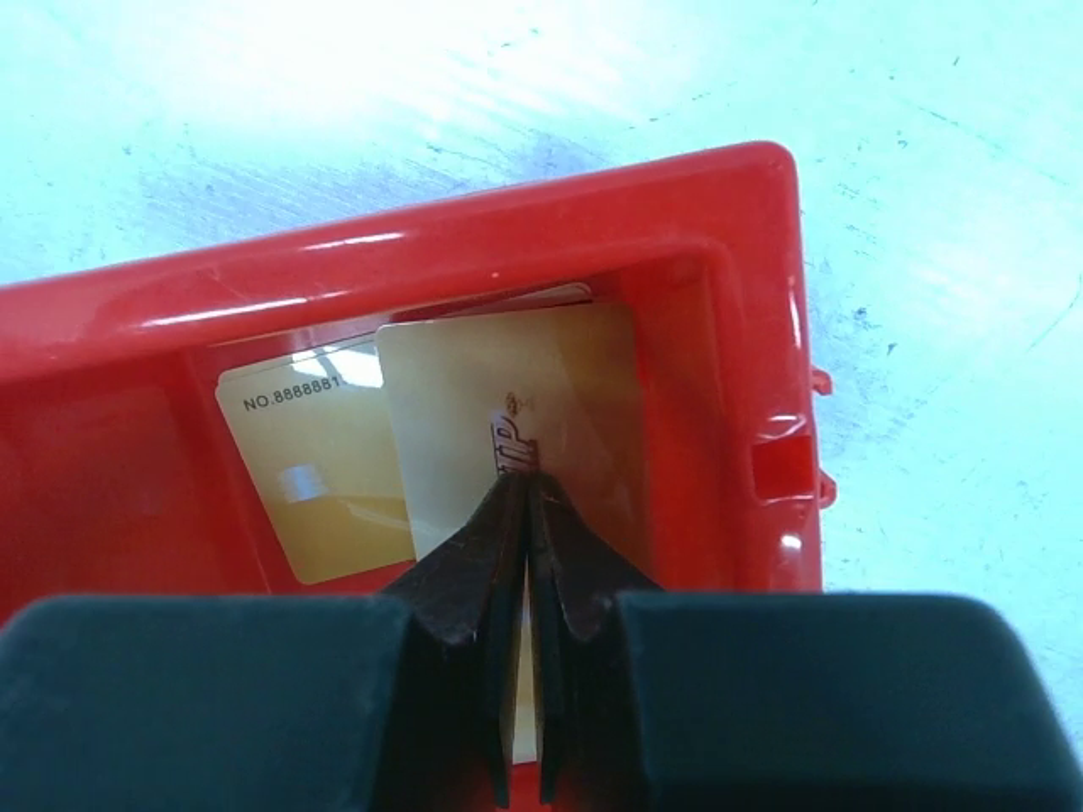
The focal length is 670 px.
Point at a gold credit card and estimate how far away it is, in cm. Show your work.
Pixel: (307, 413)
Endpoints: (255, 480), (394, 446)
Apparent span = √((394 - 255)² + (480 - 446)²) = 143 px
Actual span ≈ 3.3 cm
Depth = focal length · actual span / apparent span = 670 · 3.3 / 143 = 15.5 cm
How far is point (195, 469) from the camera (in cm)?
14.9
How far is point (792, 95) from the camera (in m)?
0.134
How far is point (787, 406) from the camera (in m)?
0.080
